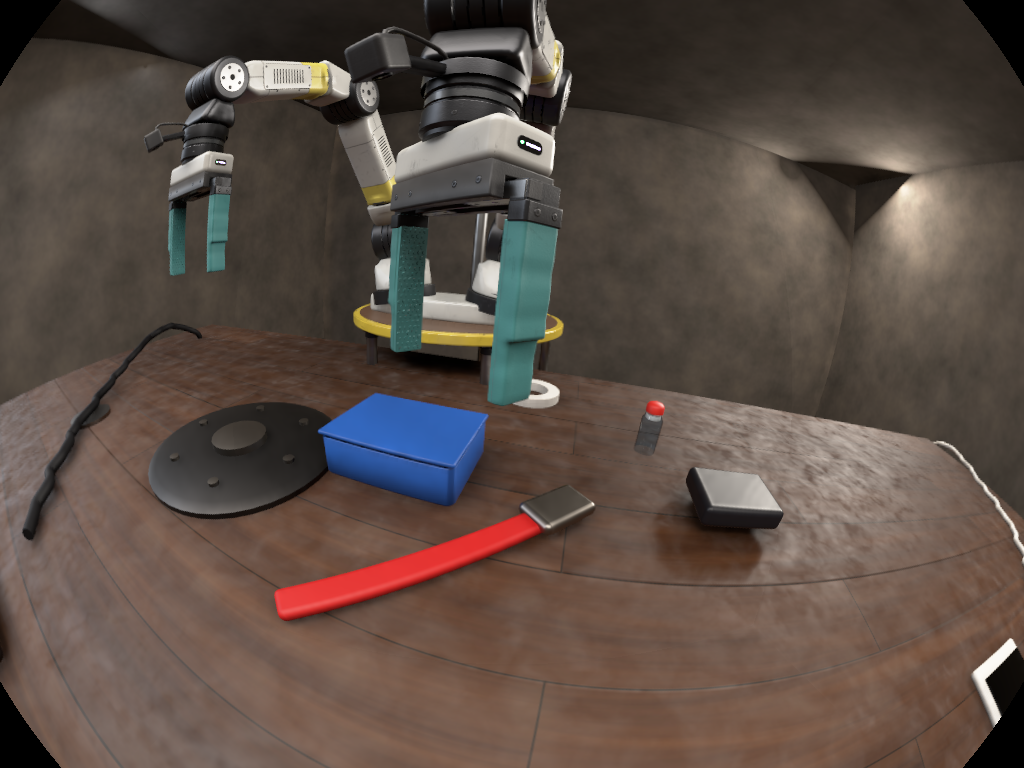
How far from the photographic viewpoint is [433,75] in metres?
0.15

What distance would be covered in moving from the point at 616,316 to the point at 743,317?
1.14 meters

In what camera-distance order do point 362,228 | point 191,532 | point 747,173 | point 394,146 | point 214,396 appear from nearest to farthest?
point 191,532 → point 214,396 → point 747,173 → point 394,146 → point 362,228

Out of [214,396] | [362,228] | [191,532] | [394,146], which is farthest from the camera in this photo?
[362,228]

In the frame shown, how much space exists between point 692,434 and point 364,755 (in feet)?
2.27

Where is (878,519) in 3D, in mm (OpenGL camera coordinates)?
(629, -233, -346)

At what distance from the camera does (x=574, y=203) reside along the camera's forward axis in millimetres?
2572

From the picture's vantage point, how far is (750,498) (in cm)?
36.3

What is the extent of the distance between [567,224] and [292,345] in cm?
234.2

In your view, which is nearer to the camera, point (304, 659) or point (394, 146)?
point (304, 659)

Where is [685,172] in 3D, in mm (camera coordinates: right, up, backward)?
(1400, 1707, -2294)

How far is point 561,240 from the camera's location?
2691 mm

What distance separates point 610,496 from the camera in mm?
437

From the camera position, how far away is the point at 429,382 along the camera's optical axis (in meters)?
0.76

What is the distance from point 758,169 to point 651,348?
1.90 metres

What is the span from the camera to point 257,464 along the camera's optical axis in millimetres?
375

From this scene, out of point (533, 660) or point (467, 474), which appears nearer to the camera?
point (533, 660)

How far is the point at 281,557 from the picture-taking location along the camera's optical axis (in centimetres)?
27.0

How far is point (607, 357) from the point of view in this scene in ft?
9.59

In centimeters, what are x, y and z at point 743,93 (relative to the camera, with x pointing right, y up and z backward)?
(146.4, 183.7, -137.7)

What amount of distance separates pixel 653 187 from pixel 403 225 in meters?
2.87

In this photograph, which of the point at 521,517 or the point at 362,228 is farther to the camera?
the point at 362,228

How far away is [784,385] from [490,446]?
10.892ft
